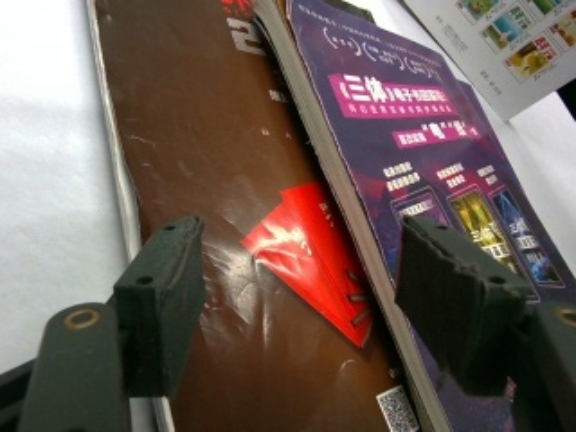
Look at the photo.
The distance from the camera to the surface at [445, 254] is 84 mm.
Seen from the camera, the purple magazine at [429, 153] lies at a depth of 220 mm.
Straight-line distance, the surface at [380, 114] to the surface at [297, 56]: 55 mm.
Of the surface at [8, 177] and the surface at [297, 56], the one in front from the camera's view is the surface at [8, 177].
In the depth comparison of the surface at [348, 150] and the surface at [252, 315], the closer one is the surface at [252, 315].
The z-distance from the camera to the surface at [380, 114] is 207 mm.
